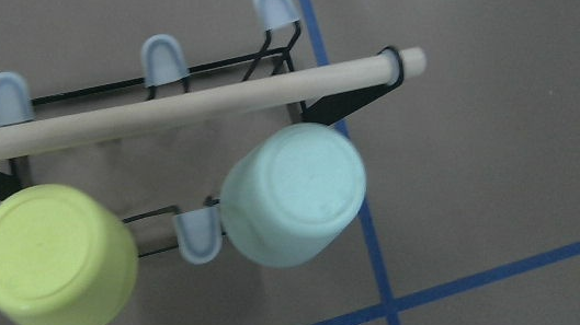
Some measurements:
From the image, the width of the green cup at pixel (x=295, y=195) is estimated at 5.9 cm.
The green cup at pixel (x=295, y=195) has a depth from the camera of 25.1 cm.
